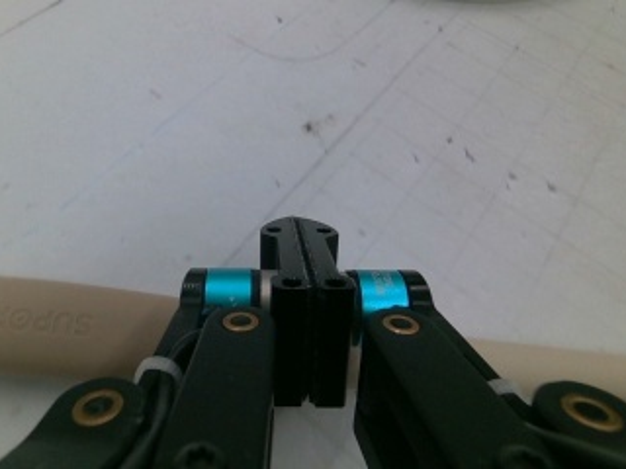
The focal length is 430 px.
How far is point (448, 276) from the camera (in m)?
0.133
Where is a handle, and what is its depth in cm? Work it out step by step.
Position in the image: (24, 327)
Endpoints: (14, 372), (20, 281)
Size in the image = sqrt((20 - 14)^2 + (372 - 281)^2) = 91 px
Actual size: about 2.3 cm
Depth = focal length * actual size / size in the image = 430 * 2.3 / 91 = 10.9 cm
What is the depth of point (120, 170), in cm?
14.1
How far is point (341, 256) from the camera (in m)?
0.133
